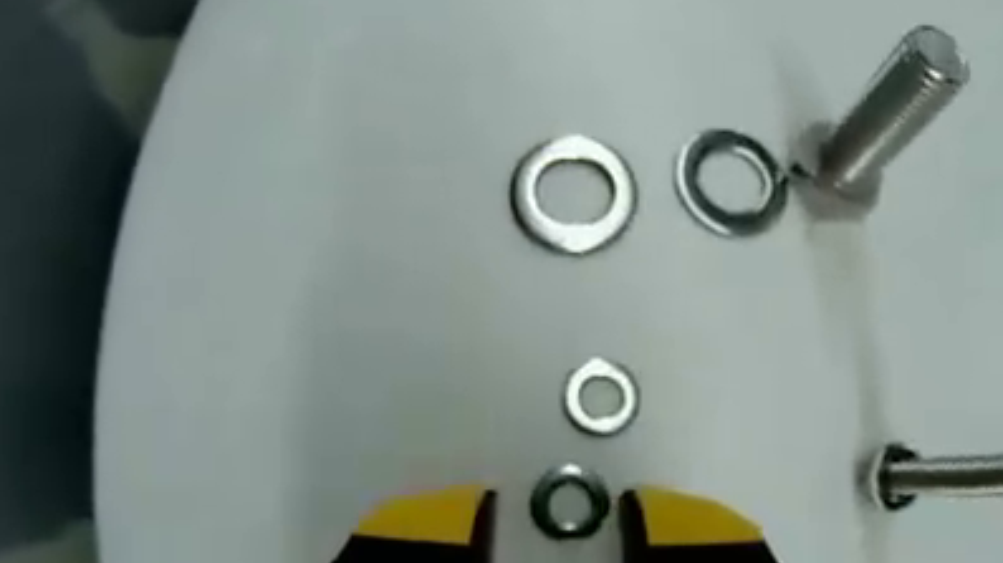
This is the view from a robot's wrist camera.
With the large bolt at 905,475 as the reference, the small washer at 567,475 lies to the left in the picture.
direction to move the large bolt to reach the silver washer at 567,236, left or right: left
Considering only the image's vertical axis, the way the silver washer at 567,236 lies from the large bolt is up.
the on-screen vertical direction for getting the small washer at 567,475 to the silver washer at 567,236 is up
